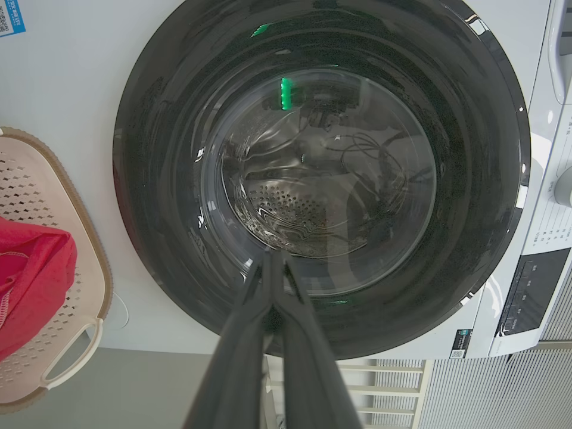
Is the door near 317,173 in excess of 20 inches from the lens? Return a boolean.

False

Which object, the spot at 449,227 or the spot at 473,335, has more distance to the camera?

The spot at 473,335.

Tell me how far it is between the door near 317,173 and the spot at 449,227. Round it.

6 inches.

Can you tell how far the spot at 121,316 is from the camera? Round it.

19 inches.

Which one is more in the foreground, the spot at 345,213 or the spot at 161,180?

The spot at 161,180.

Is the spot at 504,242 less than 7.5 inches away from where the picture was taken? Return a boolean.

False

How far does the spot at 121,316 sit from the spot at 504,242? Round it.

22 inches.

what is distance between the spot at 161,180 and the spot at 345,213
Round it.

9 inches.

